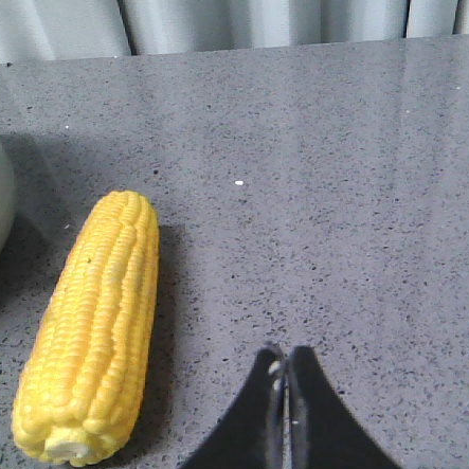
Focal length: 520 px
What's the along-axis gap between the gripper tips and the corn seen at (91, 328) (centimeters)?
9.7 cm
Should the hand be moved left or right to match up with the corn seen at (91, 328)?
left
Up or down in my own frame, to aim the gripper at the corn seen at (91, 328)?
down
